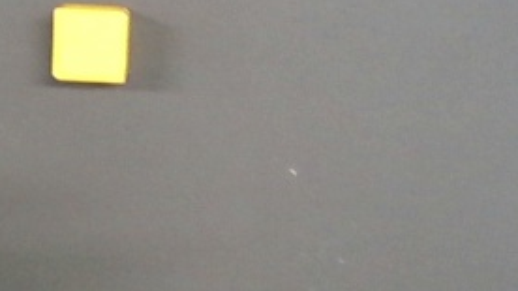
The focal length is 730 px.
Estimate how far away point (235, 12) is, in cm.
55.4
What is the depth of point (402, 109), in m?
0.568
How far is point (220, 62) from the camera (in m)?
0.561
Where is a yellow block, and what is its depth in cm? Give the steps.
Location: (91, 51)
Edges: (91, 6), (91, 83)
Span in pixels = 83 − 6 = 77 px
Actual span ≈ 5.4 cm
Distance from the camera = focal length × actual span / span in pixels = 730 × 5.4 / 77 = 51.2 cm
